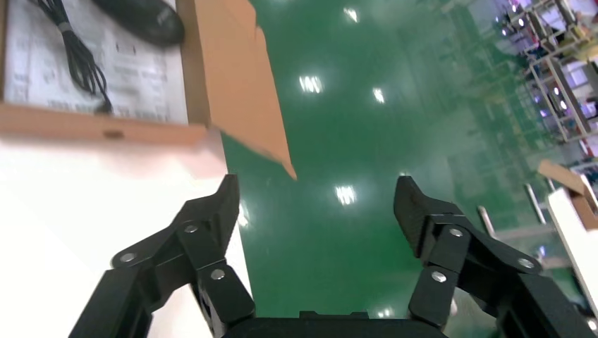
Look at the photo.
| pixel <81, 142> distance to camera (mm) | 287 |
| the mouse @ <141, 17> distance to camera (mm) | 344 |
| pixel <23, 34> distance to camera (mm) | 288 |
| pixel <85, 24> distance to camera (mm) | 323 |
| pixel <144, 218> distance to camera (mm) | 298 |
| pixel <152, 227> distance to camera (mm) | 299 |
